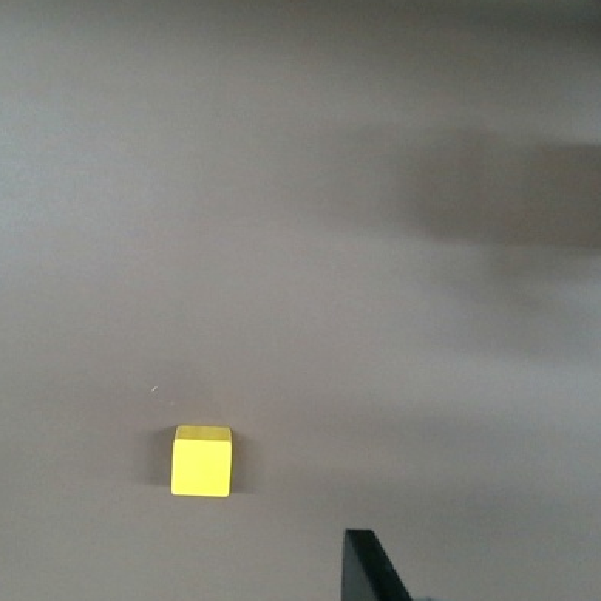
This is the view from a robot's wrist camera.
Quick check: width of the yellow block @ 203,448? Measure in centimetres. Around 4.8cm
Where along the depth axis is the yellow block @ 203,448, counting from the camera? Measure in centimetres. Around 50.6cm
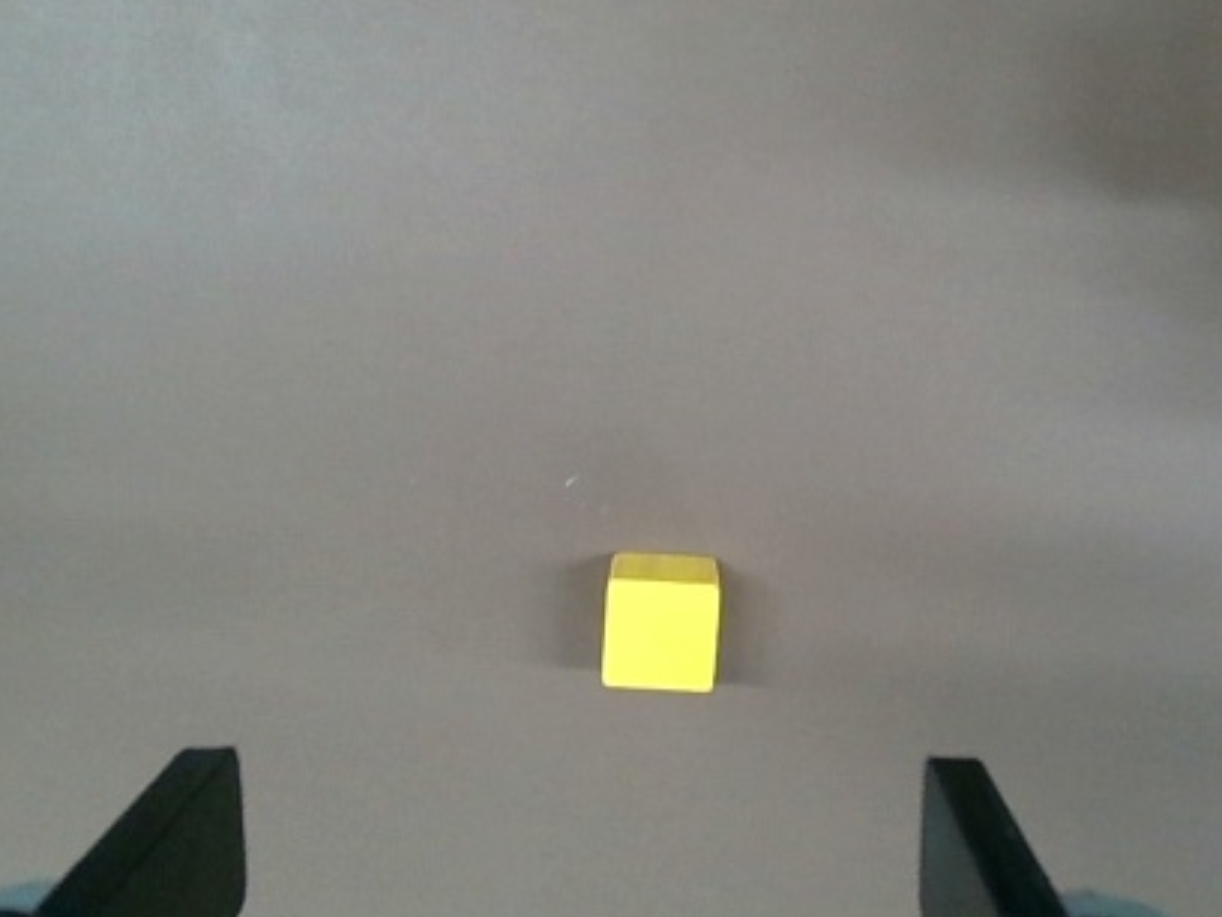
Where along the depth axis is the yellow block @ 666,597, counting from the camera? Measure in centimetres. Around 50.6cm
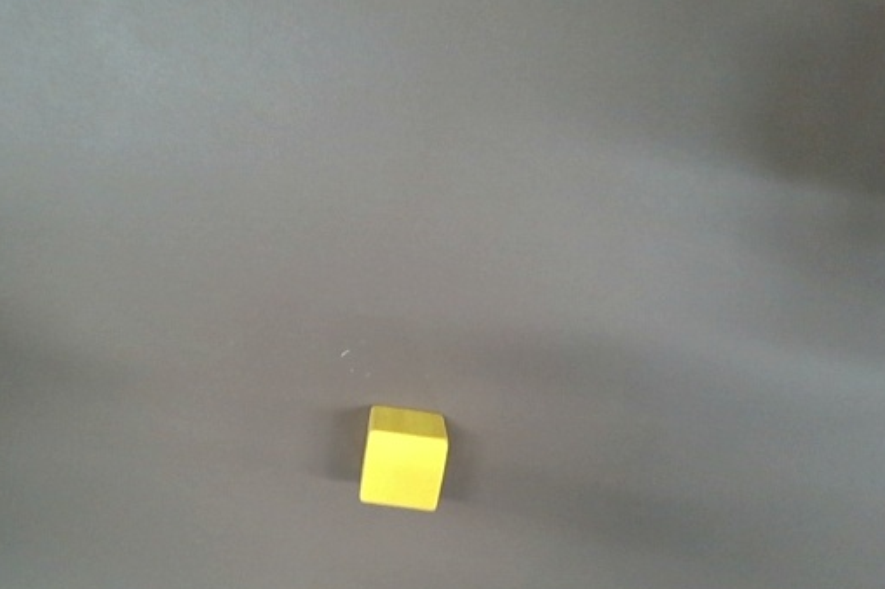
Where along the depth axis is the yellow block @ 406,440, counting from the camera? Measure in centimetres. Around 41.1cm
